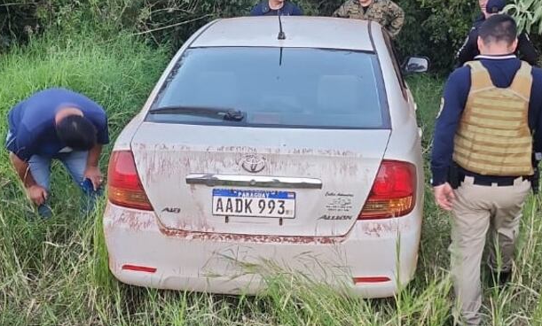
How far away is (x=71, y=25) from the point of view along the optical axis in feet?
25.6

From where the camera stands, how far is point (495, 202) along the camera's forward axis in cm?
318

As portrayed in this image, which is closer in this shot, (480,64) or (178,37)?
(480,64)

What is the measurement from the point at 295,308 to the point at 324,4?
650cm

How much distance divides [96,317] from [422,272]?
1.64 m

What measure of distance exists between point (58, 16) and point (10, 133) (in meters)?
4.32

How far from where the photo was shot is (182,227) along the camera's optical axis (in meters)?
3.07

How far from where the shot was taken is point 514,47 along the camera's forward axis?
10.2 ft

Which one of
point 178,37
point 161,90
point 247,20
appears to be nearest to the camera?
point 161,90

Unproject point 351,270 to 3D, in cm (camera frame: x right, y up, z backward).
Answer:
(34, -46, -301)

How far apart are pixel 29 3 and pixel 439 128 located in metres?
6.80

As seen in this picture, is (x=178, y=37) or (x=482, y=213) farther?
(x=178, y=37)

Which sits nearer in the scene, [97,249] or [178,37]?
[97,249]

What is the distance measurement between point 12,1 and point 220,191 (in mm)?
6634

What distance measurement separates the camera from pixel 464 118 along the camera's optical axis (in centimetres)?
314

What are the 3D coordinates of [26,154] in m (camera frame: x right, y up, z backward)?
(-1.39, 0.05, -4.02)

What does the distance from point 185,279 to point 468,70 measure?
5.06ft

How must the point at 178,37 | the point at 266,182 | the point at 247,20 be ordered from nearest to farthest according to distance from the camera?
the point at 266,182 → the point at 247,20 → the point at 178,37

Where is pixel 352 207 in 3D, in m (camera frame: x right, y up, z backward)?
(0.35, -0.19, -3.00)

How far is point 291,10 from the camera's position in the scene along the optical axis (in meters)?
6.89

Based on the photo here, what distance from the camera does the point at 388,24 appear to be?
279 inches

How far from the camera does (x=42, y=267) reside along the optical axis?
384 centimetres

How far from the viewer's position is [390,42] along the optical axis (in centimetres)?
477
